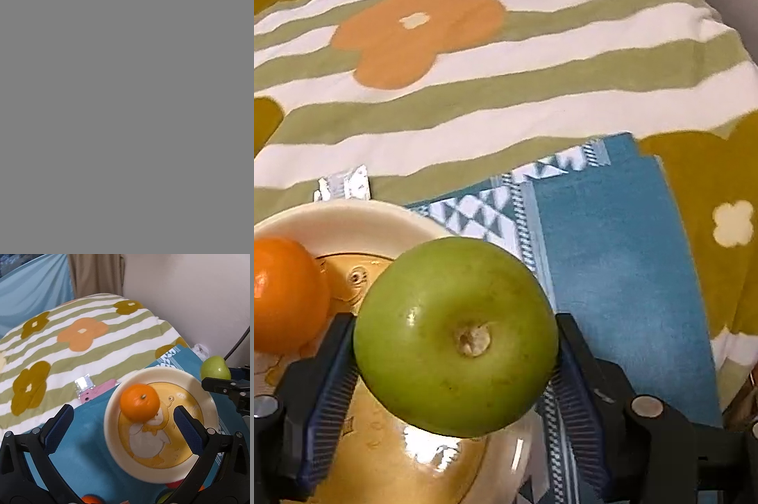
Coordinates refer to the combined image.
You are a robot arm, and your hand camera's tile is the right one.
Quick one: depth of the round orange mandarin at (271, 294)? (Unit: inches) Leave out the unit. 7.1
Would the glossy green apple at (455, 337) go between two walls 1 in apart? No.
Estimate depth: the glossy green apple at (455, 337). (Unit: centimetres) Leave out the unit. 9.3
